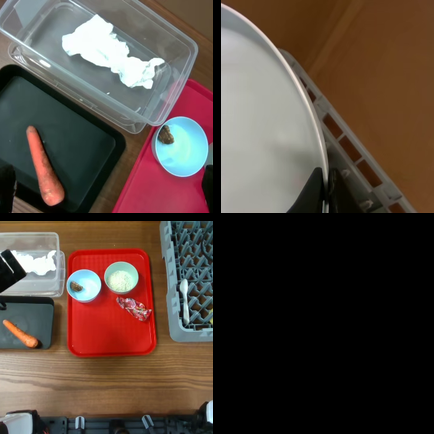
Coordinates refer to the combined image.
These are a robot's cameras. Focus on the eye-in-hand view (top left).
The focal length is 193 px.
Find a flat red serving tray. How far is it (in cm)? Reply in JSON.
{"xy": [146, 183], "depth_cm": 40.6}
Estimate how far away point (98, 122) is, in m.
0.384
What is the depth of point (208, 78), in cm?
48.7
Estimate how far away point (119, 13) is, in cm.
39.3
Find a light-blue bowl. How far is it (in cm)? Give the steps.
Position in the image: (185, 157)
Endpoints: (162, 166), (201, 127)
Span in the image = sqrt((201 - 162)^2 + (166 - 127)^2) = 55 px
Physical span ≈ 11.9 cm
Depth = focal length * physical span / span in the image = 193 * 11.9 / 55 = 41.8 cm
